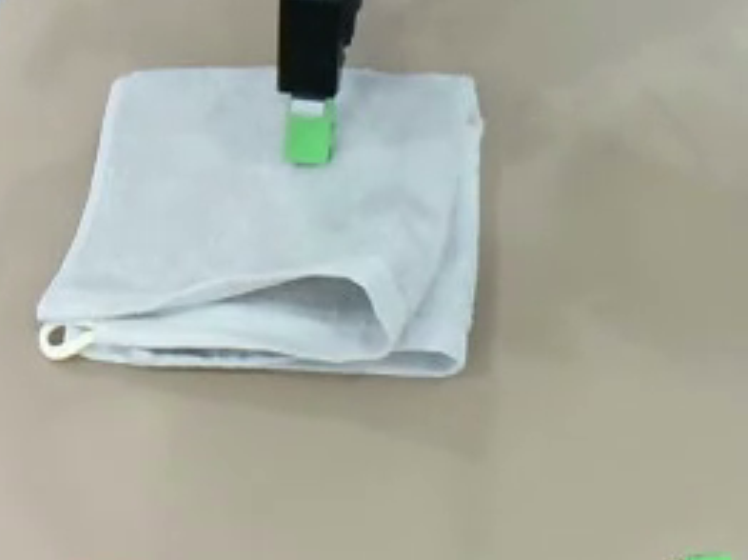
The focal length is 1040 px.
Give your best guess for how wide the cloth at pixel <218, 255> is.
20.0 cm

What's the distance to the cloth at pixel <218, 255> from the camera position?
50.1 cm

